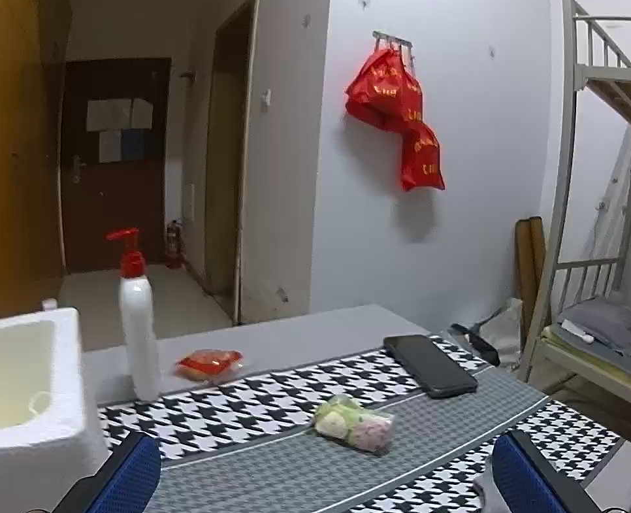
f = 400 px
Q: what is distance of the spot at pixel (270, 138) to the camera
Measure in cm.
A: 186.0 cm
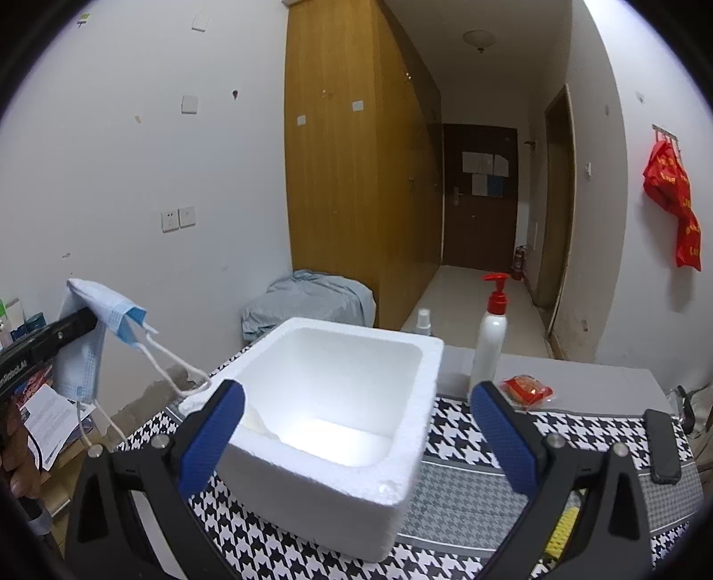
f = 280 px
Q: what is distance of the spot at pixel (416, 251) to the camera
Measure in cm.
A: 229.9 cm
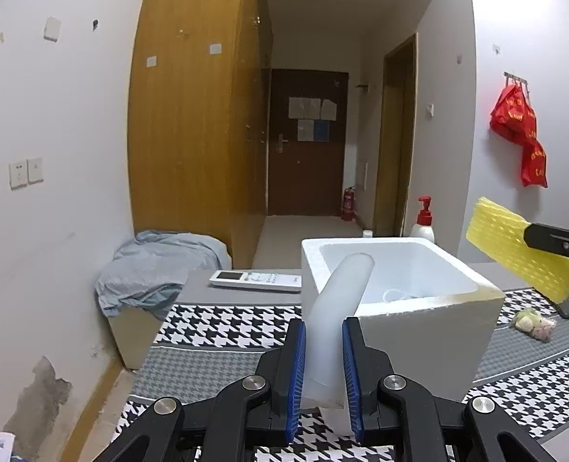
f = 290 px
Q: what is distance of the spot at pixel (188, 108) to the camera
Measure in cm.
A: 135.6 cm
